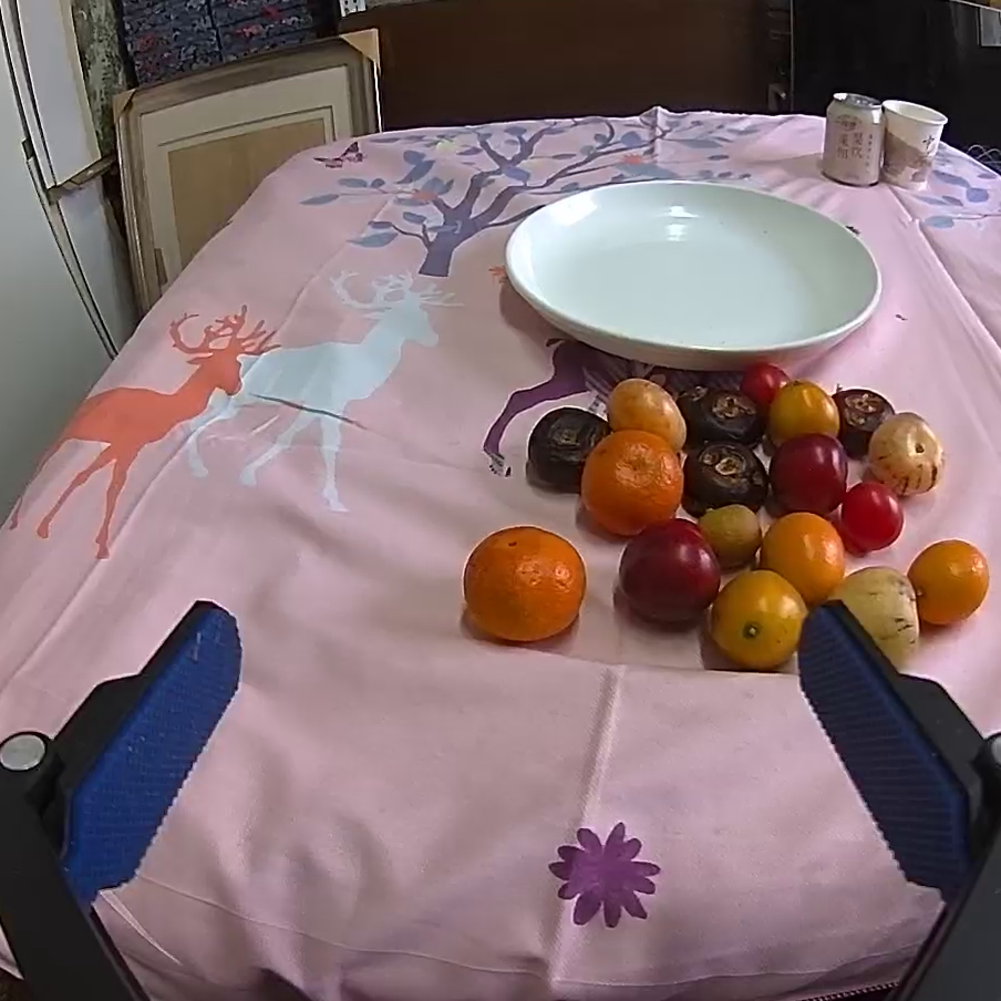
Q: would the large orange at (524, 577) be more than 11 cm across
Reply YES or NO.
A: NO
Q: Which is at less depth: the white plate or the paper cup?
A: The white plate
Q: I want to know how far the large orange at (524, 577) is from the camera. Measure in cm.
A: Approximately 24.4 cm
